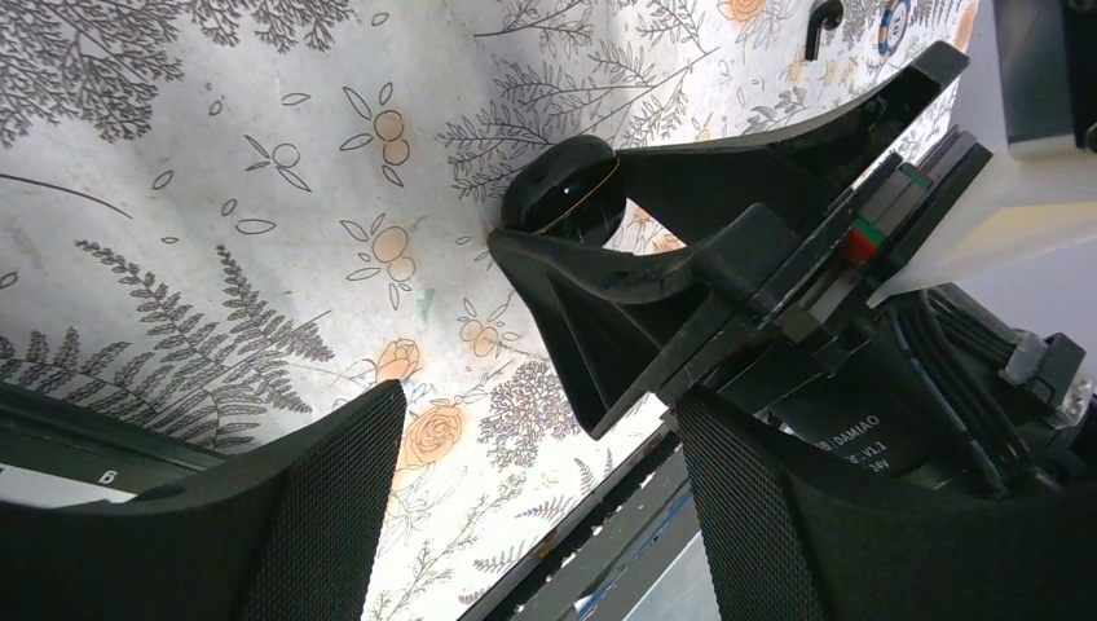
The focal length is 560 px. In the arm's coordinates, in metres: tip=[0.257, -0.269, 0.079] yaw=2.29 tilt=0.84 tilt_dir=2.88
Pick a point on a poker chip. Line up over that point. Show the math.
Poker chip: pixel (893, 29)
Going straight down, the gripper lands at: (411, 308)
Gap right in the image ≈ 0.385 m
Gap up in the image ≈ 0.098 m
Image right, in the arm's axes = (cos(yaw), sin(yaw)) = (cos(2.29), sin(2.29)) = (-0.659, 0.752)
Image up, in the arm's axes = (-sin(yaw), cos(yaw)) = (-0.752, -0.659)
Move = gap right · image right + gap up · image up = 0.385 · (-0.659, 0.752) + 0.098 · (-0.752, -0.659) = (-0.327, 0.225) m
New position = tip + move = (0.257, -0.269) + (-0.327, 0.225) = (-0.070, -0.044) m
Length of the move = √((-0.327)² + 0.225²) = 0.397 m
Lined up to begin with (within 0.02 m)? 0.397 ≥ 0.02, so no
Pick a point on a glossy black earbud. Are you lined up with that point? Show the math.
Glossy black earbud: pixel (565, 194)
Going straight down, the gripper lands at: (411, 308)
Gap right in the image ≈ 0.054 m
Gap up in the image ≈ 0.035 m
Image right, in the arm's axes = (cos(yaw), sin(yaw)) = (cos(2.29), sin(2.29)) = (-0.659, 0.752)
Image up, in the arm's axes = (-sin(yaw), cos(yaw)) = (-0.752, -0.659)
Move = gap right · image right + gap up · image up = 0.054 · (-0.659, 0.752) + 0.035 · (-0.752, -0.659) = (-0.062, 0.018) m
New position = tip + move = (0.257, -0.269) + (-0.062, 0.018) = (0.195, -0.251) m
Length of the move = √((-0.062)² + 0.018²) = 0.065 m
Lined up (within 0.02 m)? 0.065 ≥ 0.02, so no
